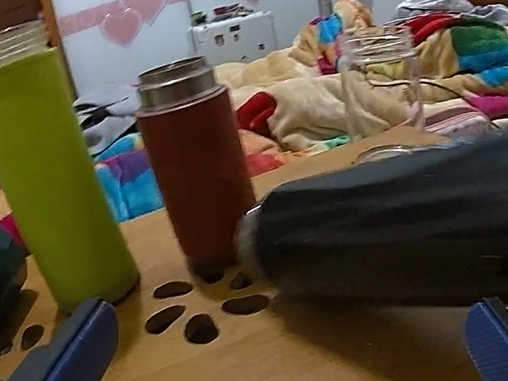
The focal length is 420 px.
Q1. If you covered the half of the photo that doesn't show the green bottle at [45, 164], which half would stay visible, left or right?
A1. Left.

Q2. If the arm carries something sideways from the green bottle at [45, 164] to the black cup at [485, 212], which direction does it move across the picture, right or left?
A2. Right.

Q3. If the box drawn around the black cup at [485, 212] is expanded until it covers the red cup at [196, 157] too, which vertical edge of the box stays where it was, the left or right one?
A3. Right.

